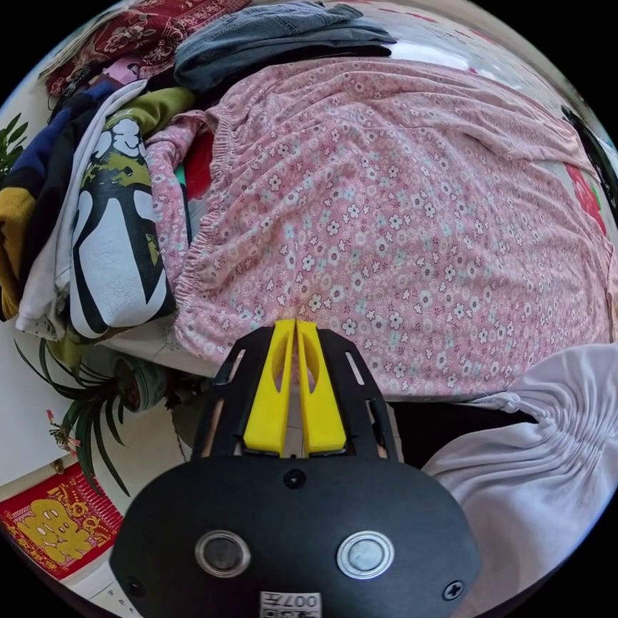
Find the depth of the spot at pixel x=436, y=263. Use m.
Maybe 0.136 m.

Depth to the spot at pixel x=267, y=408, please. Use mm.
Maybe 68 mm.

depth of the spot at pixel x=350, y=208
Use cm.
That's 14.2 cm.

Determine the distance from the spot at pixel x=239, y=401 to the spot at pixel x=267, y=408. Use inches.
approx 0.4 in

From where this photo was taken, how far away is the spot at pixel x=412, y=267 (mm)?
Its depth is about 138 mm.

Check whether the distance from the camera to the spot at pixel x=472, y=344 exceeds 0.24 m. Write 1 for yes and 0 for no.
0

